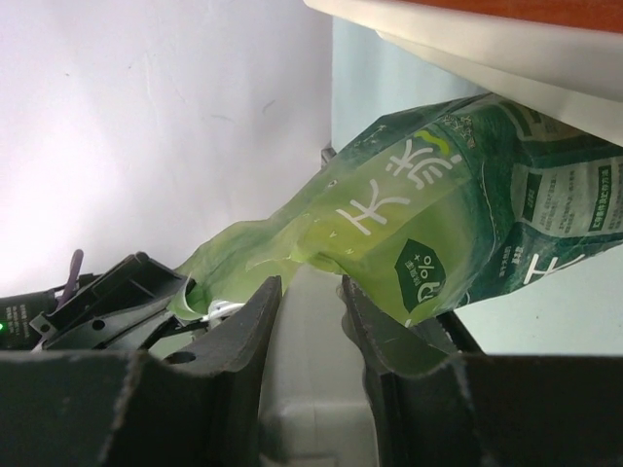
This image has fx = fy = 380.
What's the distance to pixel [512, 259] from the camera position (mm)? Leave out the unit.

241

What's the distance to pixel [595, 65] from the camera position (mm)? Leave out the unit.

90

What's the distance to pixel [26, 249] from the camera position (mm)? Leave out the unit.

792

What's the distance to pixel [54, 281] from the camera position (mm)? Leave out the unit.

863

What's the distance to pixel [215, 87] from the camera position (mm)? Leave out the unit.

711

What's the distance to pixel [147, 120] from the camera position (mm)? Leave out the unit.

710

